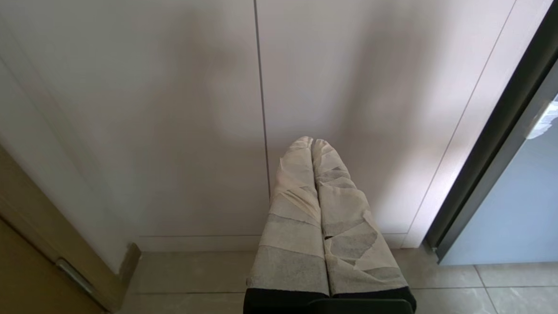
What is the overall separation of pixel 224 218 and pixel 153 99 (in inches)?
17.81

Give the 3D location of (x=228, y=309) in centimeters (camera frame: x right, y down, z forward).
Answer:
(-16.1, 48.1, 97.6)

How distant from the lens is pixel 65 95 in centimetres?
65.2

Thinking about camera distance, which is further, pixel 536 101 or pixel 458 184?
pixel 458 184

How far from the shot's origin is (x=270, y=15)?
0.55 meters

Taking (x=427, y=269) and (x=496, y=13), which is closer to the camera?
(x=496, y=13)

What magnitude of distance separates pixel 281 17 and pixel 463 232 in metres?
0.79

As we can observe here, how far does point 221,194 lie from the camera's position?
2.938ft

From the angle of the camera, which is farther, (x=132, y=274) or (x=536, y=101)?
(x=132, y=274)

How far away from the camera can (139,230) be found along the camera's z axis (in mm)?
1016

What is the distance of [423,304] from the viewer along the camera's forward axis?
97.1 centimetres

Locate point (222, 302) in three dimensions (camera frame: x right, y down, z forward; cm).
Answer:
(-18.3, 46.7, 99.0)

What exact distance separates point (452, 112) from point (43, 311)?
3.271 feet

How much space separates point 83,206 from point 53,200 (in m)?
0.12

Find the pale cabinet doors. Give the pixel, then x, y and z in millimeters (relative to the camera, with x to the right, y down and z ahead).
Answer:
(169, 111), at (-240, -101, 690)

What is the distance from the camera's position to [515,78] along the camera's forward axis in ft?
2.19

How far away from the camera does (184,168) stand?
2.675ft

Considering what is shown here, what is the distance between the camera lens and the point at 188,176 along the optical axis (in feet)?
2.75
